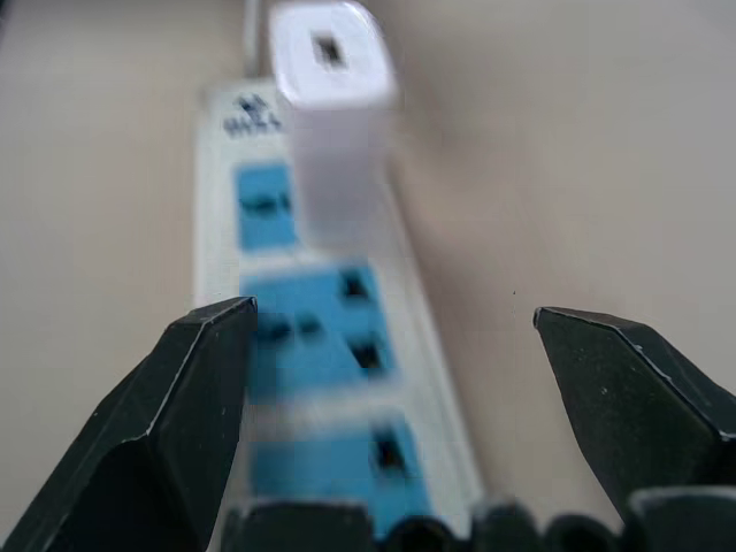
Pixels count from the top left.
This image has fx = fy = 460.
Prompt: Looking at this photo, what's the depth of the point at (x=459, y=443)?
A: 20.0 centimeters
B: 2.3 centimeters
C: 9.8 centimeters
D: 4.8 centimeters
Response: C

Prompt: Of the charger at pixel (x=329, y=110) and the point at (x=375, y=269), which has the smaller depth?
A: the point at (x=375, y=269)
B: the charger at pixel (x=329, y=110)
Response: B

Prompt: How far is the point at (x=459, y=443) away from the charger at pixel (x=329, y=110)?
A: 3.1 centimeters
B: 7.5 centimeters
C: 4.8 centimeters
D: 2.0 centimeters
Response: B

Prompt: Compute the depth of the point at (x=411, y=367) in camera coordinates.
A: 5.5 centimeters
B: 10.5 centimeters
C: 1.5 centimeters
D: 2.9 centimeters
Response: B

